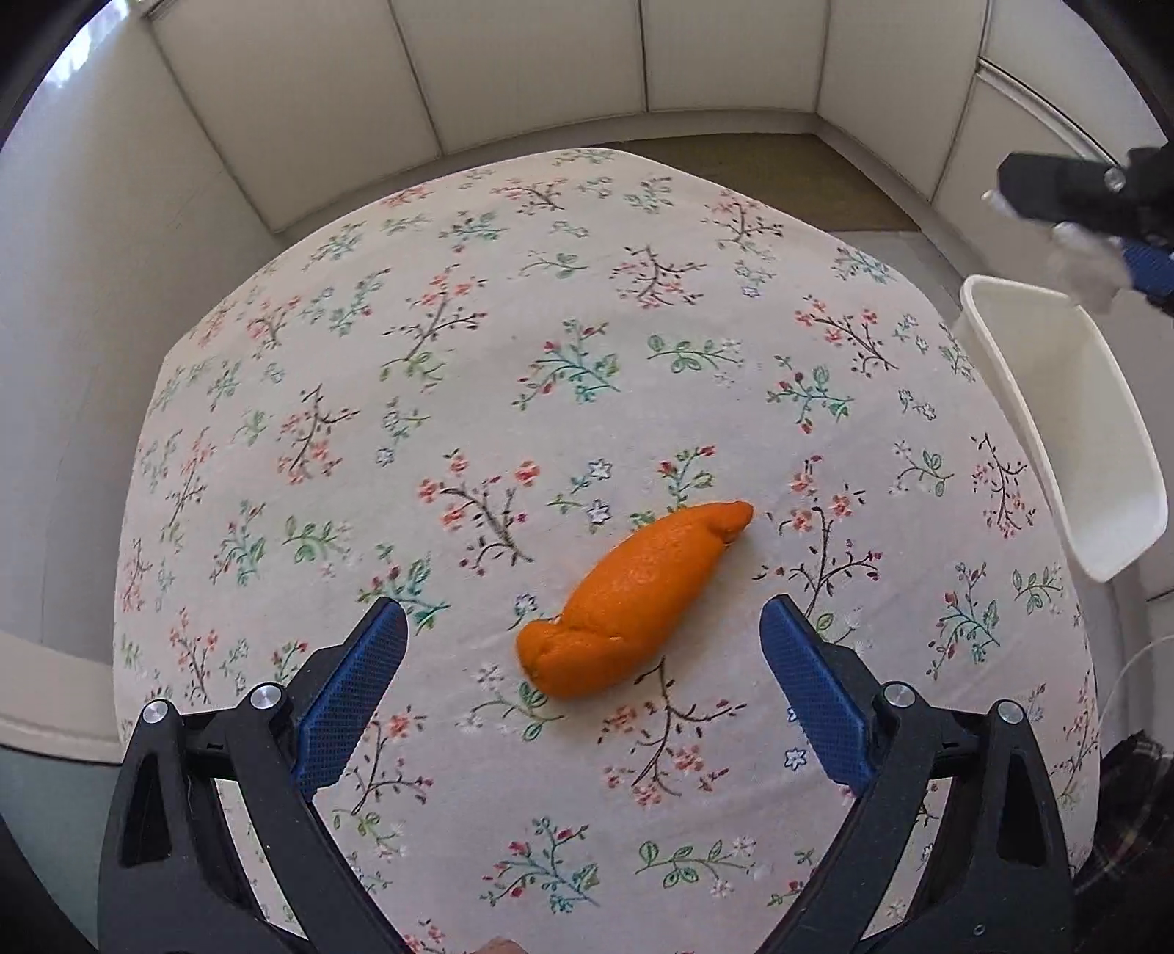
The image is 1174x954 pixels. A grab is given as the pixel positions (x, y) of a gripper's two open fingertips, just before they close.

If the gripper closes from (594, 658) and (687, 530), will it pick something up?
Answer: No

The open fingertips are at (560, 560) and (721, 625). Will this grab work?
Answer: Yes

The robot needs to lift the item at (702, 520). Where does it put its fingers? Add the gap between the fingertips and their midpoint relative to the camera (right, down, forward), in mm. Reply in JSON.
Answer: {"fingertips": [[586, 539], [701, 648]], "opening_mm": 58, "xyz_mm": [20, 41, 158]}

